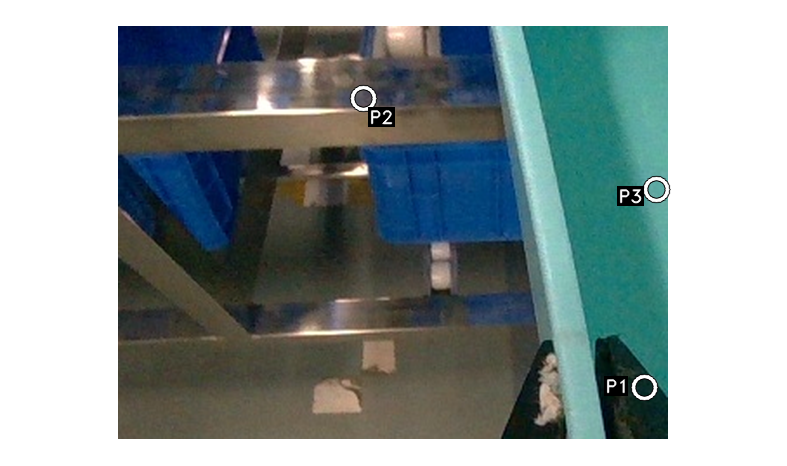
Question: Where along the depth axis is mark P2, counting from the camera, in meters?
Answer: 0.412 m

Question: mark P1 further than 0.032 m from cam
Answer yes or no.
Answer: yes

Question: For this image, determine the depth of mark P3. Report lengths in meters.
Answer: 0.179 m

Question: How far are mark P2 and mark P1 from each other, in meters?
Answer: 0.348 m

